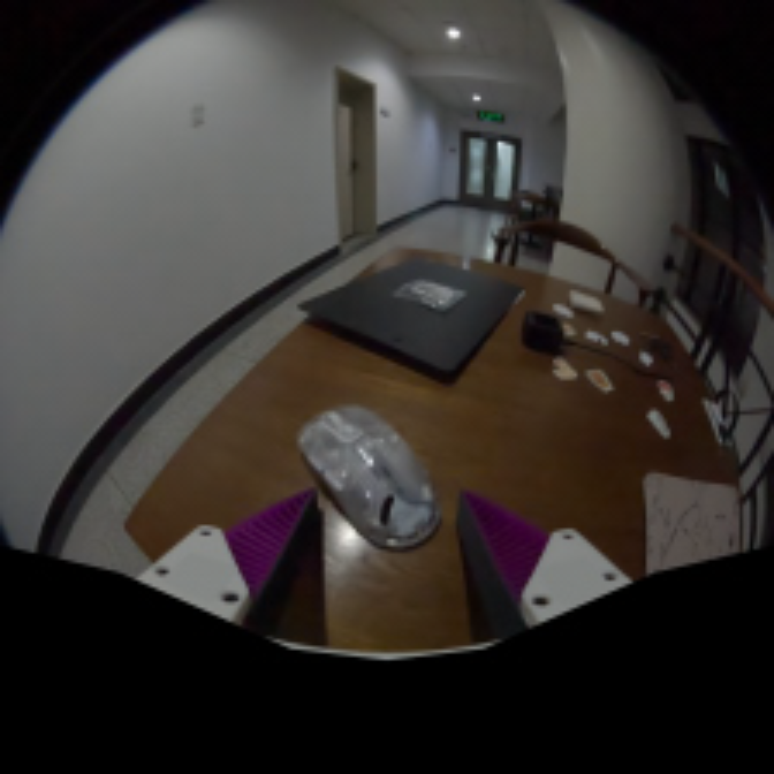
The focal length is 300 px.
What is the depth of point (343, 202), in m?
3.003
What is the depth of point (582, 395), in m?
0.286
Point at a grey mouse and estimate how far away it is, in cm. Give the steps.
Pixel: (371, 475)
Edge pixels: (336, 502), (410, 451)
Size in the image = √((410 - 336)² + (502 - 451)²) = 90 px
Real size ≈ 6.0 cm
Distance from the camera = focal length × real size / size in the image = 300 × 6.0 / 90 = 20.0 cm
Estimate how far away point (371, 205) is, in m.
3.253
